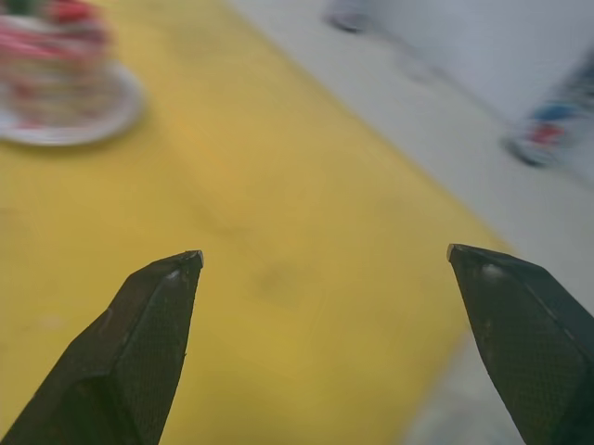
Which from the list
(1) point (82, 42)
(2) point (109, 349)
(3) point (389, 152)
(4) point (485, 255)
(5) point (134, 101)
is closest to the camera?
(2) point (109, 349)

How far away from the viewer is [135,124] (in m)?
0.292

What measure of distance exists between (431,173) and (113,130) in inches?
12.21

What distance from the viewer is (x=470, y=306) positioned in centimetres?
9.0

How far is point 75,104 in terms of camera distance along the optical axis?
0.779 feet

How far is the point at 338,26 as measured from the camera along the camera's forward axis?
1.838 ft

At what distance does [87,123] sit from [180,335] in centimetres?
22.1

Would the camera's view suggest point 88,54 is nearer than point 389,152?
Yes

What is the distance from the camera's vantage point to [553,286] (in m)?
0.069

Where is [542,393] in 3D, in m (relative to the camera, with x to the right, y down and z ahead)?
(0.044, 0.031, 0.064)

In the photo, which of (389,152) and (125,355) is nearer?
(125,355)

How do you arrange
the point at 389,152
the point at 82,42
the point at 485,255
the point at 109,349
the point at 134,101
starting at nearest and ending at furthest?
1. the point at 109,349
2. the point at 485,255
3. the point at 82,42
4. the point at 134,101
5. the point at 389,152

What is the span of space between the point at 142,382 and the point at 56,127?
0.245m

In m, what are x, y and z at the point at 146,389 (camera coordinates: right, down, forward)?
(-0.027, 0.031, 0.066)

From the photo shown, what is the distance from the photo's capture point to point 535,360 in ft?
0.218

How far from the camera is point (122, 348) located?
59 mm

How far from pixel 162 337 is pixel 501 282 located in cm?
7.1

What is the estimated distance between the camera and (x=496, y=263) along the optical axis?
0.079 metres

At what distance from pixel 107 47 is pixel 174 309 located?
8.86 inches

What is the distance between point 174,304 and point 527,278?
0.074m

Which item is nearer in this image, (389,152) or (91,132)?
(91,132)

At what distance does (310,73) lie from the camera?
436 mm

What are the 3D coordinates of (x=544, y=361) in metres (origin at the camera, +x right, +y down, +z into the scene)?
(0.044, 0.025, 0.064)
